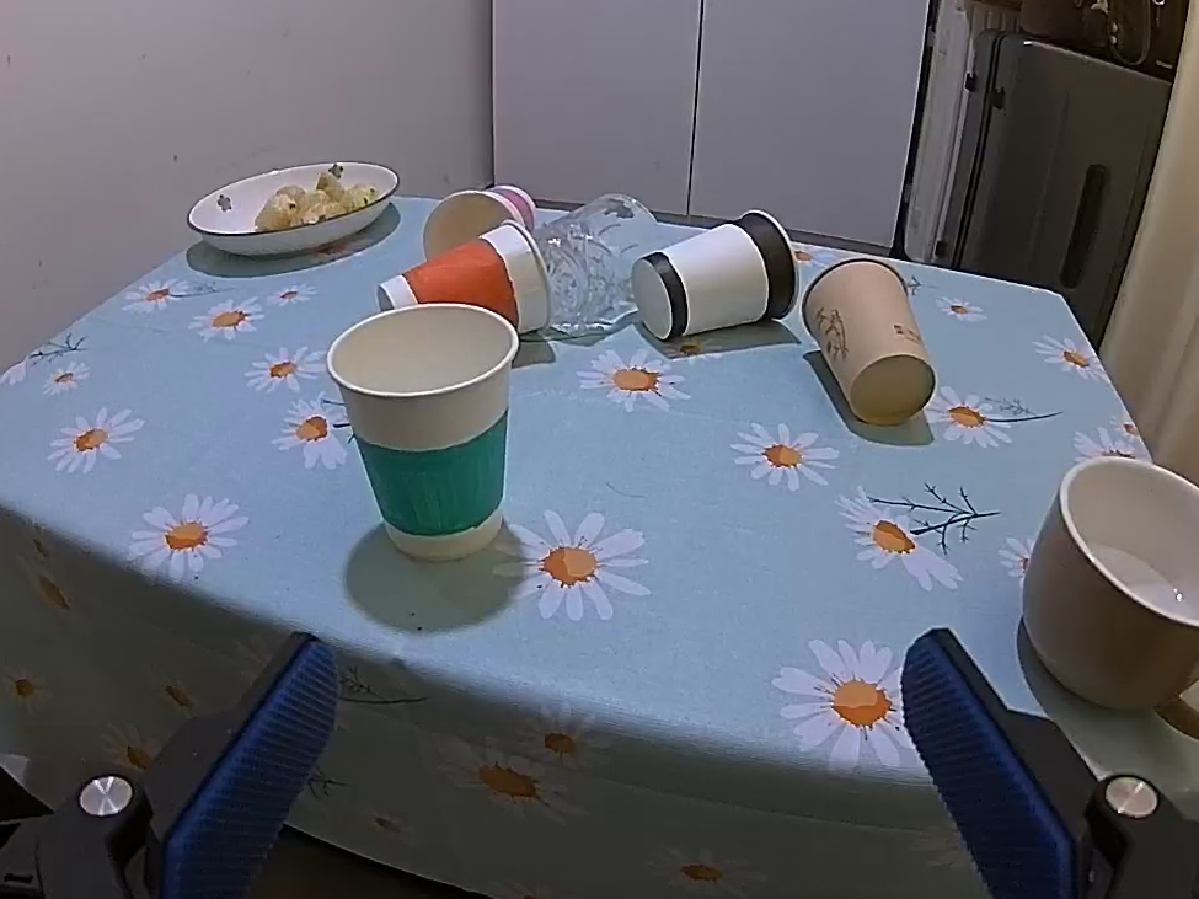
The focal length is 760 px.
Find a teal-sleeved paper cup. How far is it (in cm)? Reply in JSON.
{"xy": [415, 419], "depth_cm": 26.6}
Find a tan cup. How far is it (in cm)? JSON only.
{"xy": [858, 314], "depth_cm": 40.8}
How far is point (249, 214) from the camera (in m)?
0.659
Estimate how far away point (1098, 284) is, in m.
1.100
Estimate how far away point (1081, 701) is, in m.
0.253
